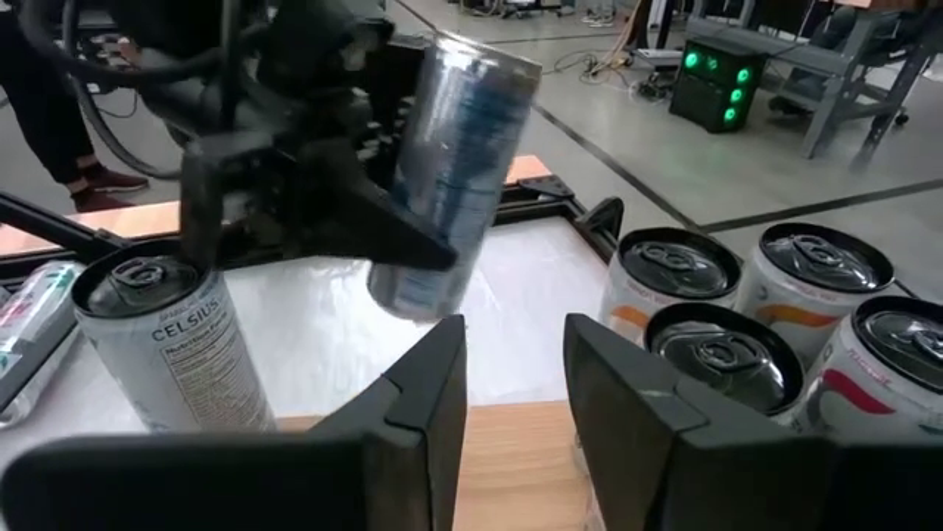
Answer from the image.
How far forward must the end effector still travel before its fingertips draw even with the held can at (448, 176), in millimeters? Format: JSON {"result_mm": 114}
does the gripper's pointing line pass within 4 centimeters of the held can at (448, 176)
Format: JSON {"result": true}
